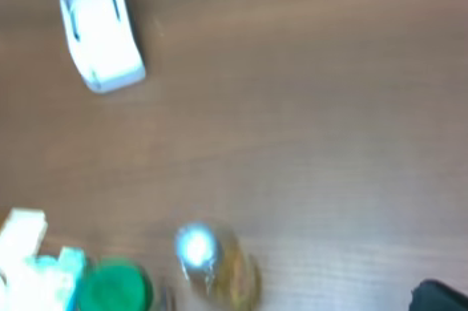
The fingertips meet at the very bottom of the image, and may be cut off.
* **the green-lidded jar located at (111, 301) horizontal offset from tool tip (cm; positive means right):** -9
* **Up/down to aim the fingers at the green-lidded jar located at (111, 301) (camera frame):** down
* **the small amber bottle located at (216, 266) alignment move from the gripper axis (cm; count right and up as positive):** (1, -14)
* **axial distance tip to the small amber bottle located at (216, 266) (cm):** 18
